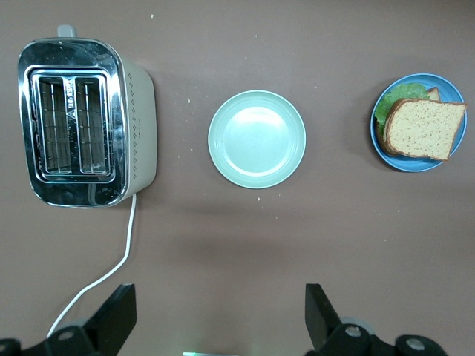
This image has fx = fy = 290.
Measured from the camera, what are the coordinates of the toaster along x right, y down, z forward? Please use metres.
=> [-0.237, -0.104, 0.444]
